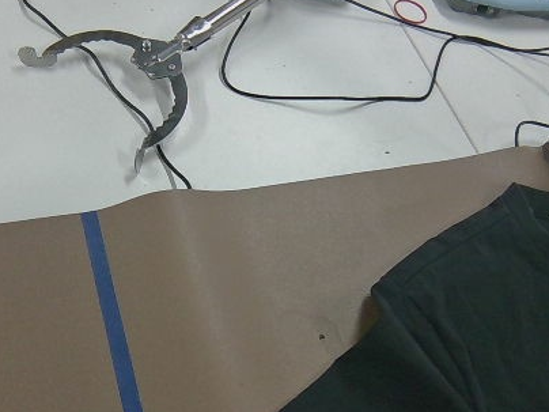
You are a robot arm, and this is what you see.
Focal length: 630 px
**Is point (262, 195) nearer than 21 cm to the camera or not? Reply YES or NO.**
NO

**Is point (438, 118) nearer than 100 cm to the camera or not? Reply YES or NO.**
YES

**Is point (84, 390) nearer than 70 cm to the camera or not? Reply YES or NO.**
YES

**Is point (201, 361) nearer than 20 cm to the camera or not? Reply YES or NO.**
NO

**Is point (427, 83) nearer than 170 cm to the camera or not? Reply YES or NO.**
YES

